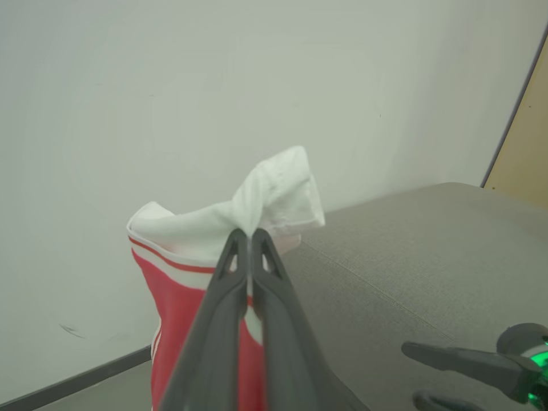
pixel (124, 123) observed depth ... 41.0 centimetres
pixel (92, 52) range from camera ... 34.6 centimetres
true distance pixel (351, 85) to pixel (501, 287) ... 51.5 centimetres
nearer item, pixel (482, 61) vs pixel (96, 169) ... Pixel (96, 169)
